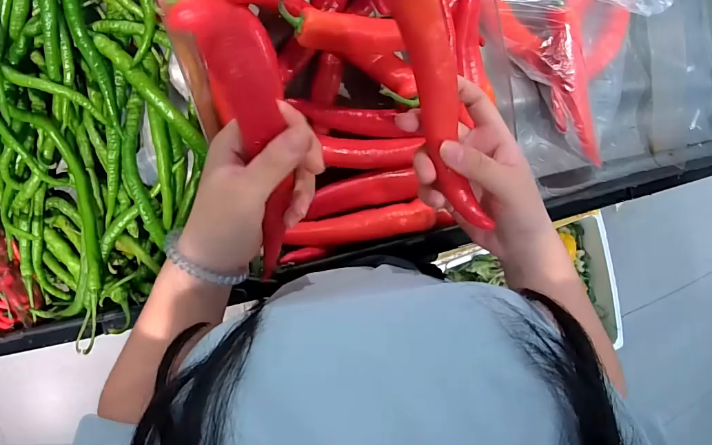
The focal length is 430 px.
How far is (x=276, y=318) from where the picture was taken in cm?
23.8

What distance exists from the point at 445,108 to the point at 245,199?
0.137 metres

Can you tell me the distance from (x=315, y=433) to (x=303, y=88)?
33.6cm

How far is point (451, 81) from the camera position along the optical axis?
0.253 meters

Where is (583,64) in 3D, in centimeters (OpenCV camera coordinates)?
(25.6, -17.4, 39.1)

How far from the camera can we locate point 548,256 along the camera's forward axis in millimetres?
298

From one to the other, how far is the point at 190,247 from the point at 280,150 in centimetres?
8.6

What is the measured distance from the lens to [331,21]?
327 mm

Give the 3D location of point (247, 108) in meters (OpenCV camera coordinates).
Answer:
(-0.057, -0.064, 0.224)

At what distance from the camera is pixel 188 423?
0.178m

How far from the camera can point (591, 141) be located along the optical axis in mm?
440

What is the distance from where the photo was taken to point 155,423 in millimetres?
176

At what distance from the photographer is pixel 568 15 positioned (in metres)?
0.364

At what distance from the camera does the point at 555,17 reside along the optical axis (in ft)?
1.222

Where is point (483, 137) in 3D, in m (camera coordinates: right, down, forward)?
(0.094, -0.062, 0.294)
